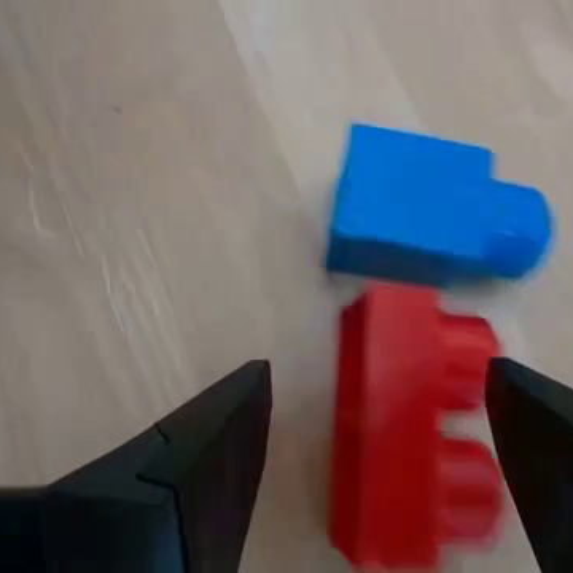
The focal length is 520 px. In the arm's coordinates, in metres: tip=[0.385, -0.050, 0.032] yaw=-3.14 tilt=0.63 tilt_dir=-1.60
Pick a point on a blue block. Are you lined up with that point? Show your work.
Blue block: pixel (430, 220)
Going straight down, the gripper lands at: (377, 379)
Error right in the image ≈ 0.014 m
Error up in the image ≈ 0.039 m
Image right, in the arm's axes = (cos(yaw), sin(yaw)) = (cos(-3.14), sin(-3.14)) = (-1.000, -0.002)
Image up, in the arm's axes = (-sin(yaw), cos(yaw)) = (0.002, -1.000)
Move = error right × image right + error up × image up = 0.014 × (-1.000, -0.002) + 0.039 × (0.002, -1.000) = (-0.014, -0.039) m
Goal = tip + move = (0.385, -0.050) + (-0.014, -0.039) = (0.371, -0.089) m
Distance to move = √((-0.014)² + (-0.039)²) = 0.041 m
Lined up (within 0.02 m)? 0.041 ≥ 0.02, so no
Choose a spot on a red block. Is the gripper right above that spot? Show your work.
Red block: pixel (414, 417)
Going straight down, the gripper lands at: (377, 379)
Error right in the image ≈ 0.008 m
Error up in the image ≈ -0.009 m
Image right, in the arm's axes = (cos(yaw), sin(yaw)) = (cos(-3.14), sin(-3.14)) = (-1.000, -0.002)
Image up, in the arm's axes = (-sin(yaw), cos(yaw)) = (0.002, -1.000)
Move = error right × image right + error up × image up = 0.008 × (-1.000, -0.002) + (-0.009) × (0.002, -1.000) = (-0.008, 0.009) m
Goal = tip + move = (0.385, -0.050) + (-0.008, 0.009) = (0.377, -0.041) m
Distance to move = √((-0.008)² + 0.009²) = 0.012 m
Lined up (within 0.02 m)? 0.012 < 0.02, so yes
